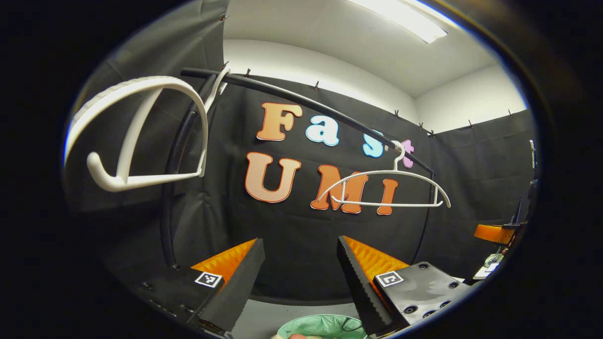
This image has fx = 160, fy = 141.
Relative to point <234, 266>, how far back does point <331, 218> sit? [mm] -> 712 millimeters
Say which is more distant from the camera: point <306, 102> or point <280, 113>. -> point <280, 113>
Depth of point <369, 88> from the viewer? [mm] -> 1661 millimeters
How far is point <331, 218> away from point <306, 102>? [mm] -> 710 millimeters
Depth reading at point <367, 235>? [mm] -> 801 millimeters
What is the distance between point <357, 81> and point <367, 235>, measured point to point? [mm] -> 1907 millimeters
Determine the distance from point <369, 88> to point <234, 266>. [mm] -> 2224 millimeters
